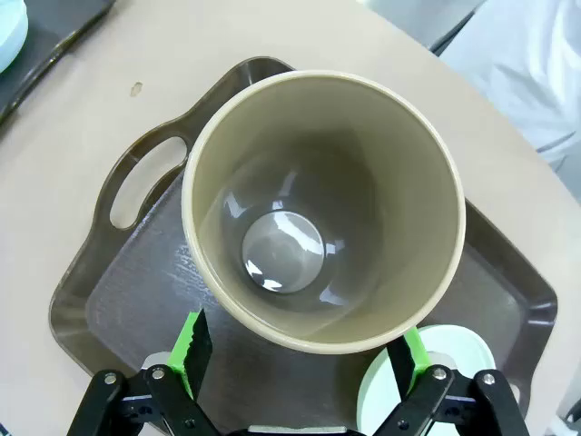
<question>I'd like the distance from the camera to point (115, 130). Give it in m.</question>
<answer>approx. 0.253 m</answer>
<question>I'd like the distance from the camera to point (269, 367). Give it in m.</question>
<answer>approx. 0.233 m</answer>
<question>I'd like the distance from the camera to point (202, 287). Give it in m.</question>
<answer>approx. 0.238 m</answer>
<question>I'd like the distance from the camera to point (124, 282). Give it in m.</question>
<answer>approx. 0.230 m</answer>
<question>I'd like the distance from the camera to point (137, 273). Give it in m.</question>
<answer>approx. 0.232 m</answer>
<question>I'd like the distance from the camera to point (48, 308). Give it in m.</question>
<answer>approx. 0.198 m</answer>
